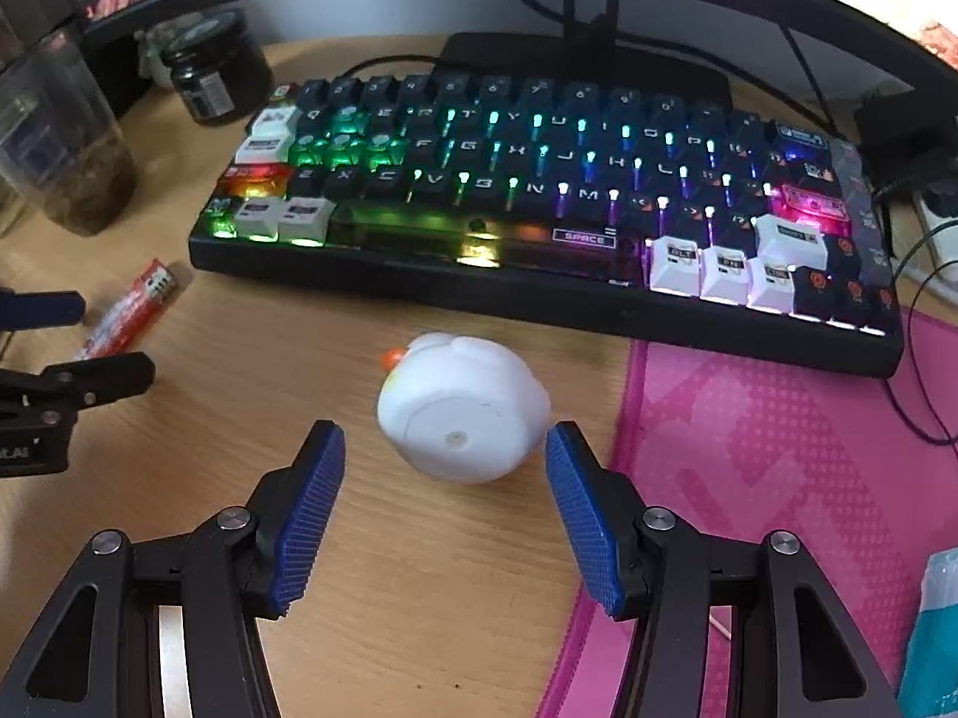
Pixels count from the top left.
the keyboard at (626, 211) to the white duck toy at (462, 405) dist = 3.5in
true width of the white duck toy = 1.7in
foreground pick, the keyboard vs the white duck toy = the white duck toy
